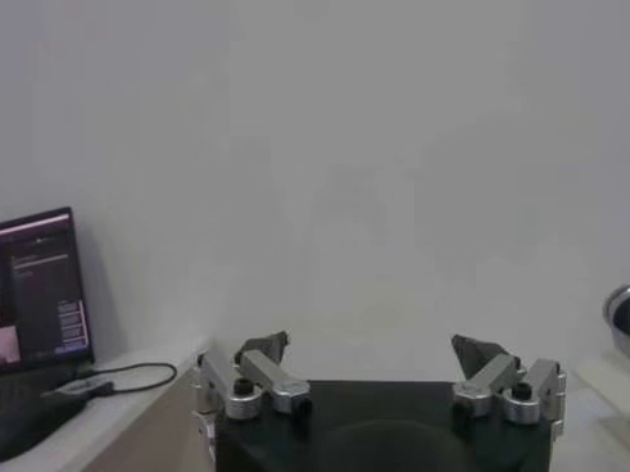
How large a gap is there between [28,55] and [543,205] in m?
0.83

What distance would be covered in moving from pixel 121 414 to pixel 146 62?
50.6cm

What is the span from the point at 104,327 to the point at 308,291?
34.8cm

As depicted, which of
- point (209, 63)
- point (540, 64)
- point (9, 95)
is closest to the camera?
point (540, 64)

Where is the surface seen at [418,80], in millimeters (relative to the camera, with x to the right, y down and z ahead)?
(154, -230, 611)

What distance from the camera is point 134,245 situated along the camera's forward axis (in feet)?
2.32

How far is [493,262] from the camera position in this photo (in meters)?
0.62

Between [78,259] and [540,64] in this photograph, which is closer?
[540,64]

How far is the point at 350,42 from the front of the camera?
2.039 feet

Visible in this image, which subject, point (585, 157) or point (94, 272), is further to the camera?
point (94, 272)

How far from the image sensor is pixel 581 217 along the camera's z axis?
593mm

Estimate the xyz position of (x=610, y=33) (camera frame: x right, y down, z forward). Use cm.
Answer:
(41.1, -28.1, 54.7)

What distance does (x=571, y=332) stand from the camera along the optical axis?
0.61 m

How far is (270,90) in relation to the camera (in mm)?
649

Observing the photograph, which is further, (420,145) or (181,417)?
(181,417)

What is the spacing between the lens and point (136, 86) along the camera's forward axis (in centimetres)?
68.2

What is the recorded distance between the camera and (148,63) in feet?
2.21

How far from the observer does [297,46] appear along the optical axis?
636 mm

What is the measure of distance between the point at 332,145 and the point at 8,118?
524 millimetres

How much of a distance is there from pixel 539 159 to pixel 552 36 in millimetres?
172

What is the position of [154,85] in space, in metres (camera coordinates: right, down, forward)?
(-0.246, -0.233, 0.677)

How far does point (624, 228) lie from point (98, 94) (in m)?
0.83

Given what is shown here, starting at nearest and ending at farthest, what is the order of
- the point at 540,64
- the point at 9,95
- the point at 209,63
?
the point at 540,64, the point at 209,63, the point at 9,95
